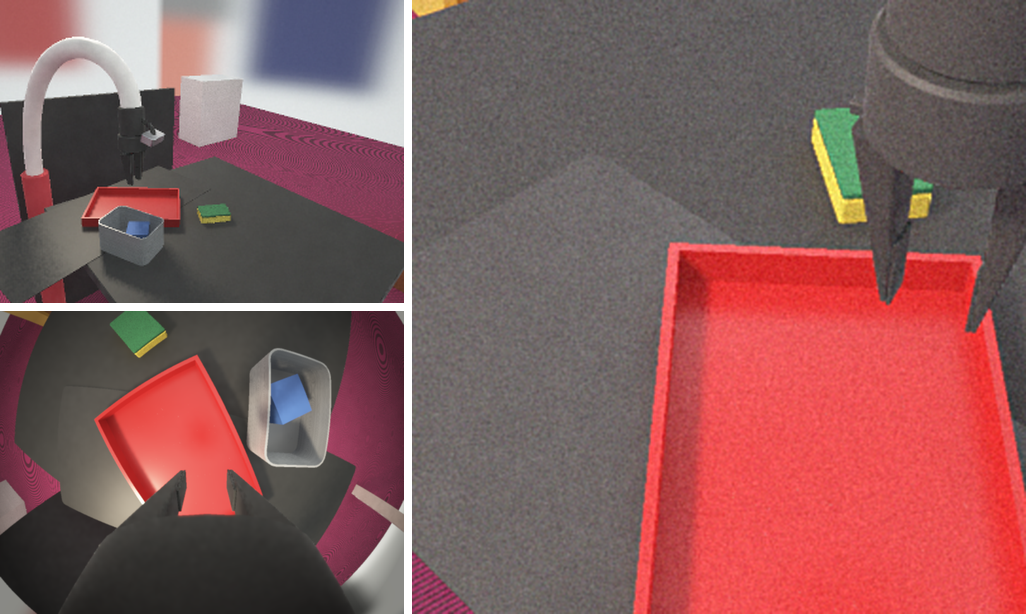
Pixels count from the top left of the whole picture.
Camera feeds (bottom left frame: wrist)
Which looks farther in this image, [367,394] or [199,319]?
[367,394]

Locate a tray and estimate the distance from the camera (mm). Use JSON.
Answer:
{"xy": [177, 438], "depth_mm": 248}

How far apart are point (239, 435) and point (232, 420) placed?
26 mm

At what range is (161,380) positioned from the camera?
0.702 feet

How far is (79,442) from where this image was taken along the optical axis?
25.0 cm

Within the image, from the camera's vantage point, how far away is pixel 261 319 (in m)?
0.191

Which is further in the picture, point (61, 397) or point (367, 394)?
point (367, 394)

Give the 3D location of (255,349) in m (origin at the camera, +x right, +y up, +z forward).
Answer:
(0.089, 0.189, 0.210)

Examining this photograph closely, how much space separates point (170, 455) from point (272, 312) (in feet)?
1.095

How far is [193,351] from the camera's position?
0.213 m

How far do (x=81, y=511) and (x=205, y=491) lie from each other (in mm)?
302

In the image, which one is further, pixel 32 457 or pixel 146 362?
pixel 32 457

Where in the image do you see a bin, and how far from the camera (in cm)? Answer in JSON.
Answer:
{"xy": [299, 431], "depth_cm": 24.2}

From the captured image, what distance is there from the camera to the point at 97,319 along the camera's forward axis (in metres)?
0.180

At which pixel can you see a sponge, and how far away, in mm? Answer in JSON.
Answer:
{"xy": [139, 330], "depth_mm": 177}

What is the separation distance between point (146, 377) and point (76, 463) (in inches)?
8.86

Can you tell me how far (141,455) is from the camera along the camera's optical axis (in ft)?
0.839

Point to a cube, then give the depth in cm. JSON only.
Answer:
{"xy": [287, 400], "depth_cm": 17.9}

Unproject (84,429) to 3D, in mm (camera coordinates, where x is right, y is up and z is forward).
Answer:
(-225, 62, 244)

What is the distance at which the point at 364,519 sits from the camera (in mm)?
1330

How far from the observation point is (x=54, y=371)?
20.5 cm
